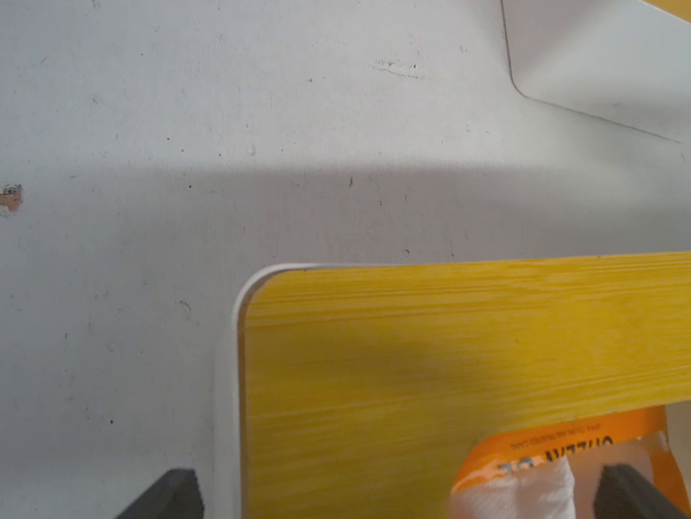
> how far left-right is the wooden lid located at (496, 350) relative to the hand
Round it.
3 cm to the right
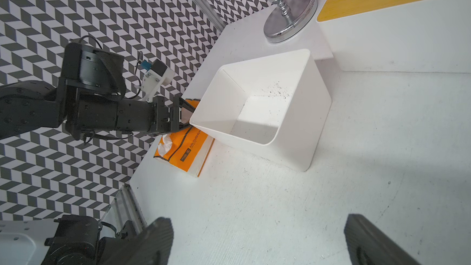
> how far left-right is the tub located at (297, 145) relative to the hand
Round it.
6 cm to the right
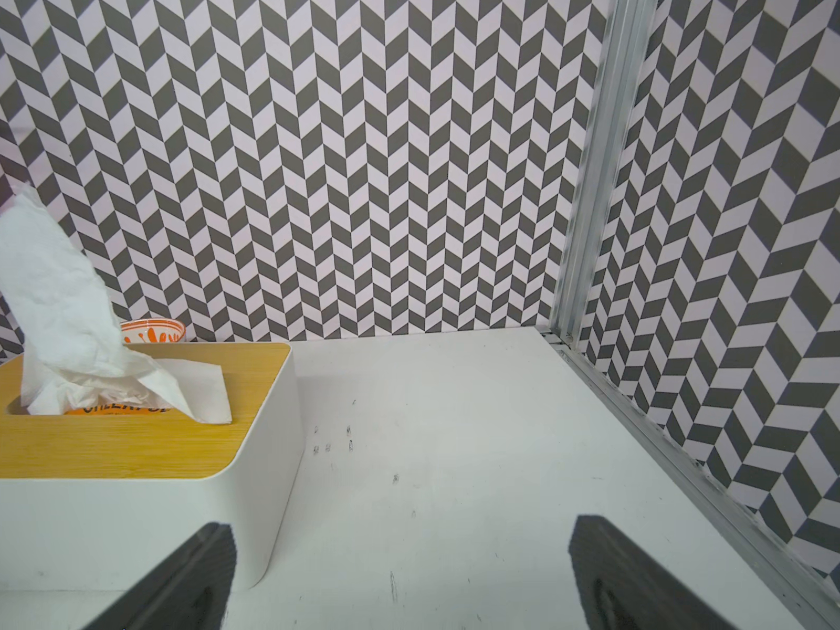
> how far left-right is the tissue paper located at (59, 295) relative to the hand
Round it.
15 cm to the left
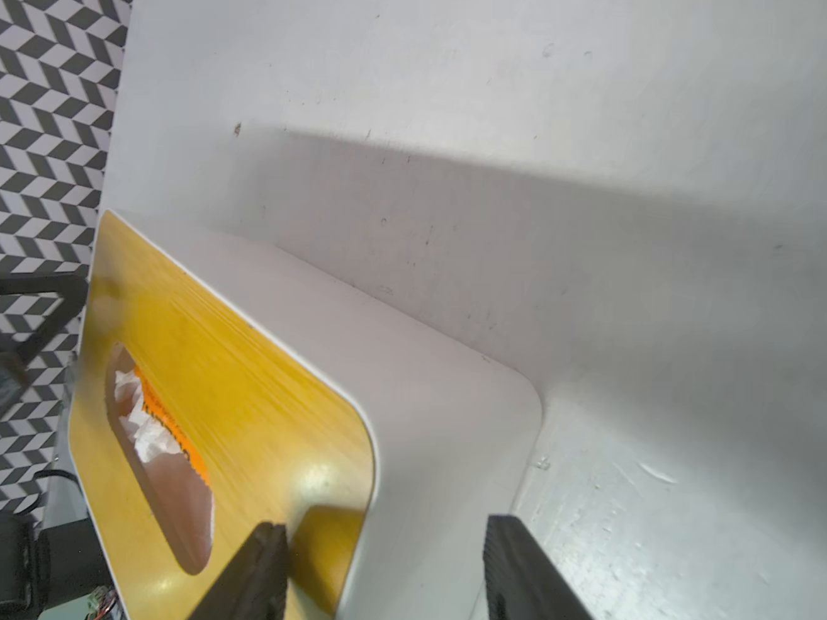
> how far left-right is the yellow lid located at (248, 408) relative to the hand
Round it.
3 cm to the left
